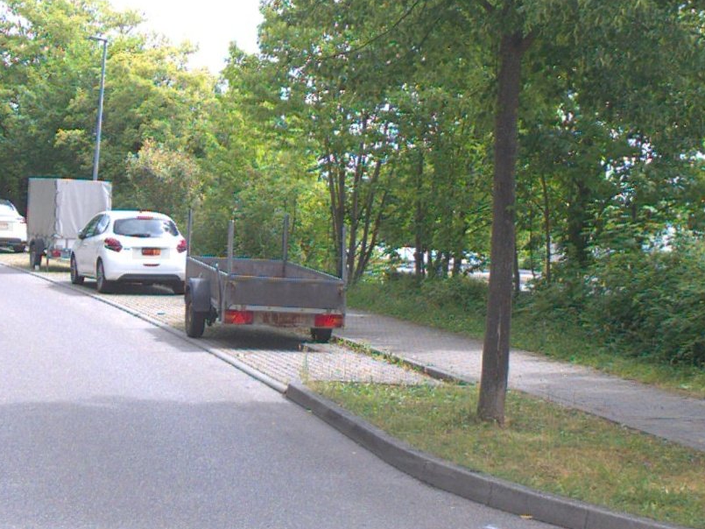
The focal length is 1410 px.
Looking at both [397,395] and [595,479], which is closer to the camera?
[595,479]

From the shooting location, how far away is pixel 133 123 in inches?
1669

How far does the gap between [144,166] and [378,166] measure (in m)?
11.4

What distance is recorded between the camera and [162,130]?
41.5 metres

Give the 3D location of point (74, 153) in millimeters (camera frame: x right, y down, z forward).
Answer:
(-9400, -3566, 47150)

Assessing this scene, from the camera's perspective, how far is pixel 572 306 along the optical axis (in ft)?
61.1

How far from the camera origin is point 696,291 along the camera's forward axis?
15.7m

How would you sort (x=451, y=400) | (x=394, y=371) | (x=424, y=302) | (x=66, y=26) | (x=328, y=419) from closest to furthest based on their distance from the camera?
(x=328, y=419)
(x=451, y=400)
(x=394, y=371)
(x=424, y=302)
(x=66, y=26)

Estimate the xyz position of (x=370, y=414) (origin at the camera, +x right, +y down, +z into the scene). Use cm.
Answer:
(14, 110, 1096)

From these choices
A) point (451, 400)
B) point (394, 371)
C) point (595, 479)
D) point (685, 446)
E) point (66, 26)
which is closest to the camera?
point (595, 479)

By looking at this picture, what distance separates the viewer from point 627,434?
10648 millimetres

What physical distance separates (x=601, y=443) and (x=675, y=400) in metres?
2.90

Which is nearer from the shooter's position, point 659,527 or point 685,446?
point 659,527

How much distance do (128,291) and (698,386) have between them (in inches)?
592

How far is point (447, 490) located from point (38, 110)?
134 ft

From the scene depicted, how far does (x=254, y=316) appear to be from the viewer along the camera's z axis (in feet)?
55.8

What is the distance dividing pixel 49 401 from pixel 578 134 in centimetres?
1082

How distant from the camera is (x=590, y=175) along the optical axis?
21.9 metres

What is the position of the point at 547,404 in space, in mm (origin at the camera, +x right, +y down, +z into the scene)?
(1630, 1120, 12133)

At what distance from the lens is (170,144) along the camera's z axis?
136ft

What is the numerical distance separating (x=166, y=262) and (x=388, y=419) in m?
15.7

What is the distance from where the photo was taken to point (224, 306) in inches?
667

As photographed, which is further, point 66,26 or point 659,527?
point 66,26
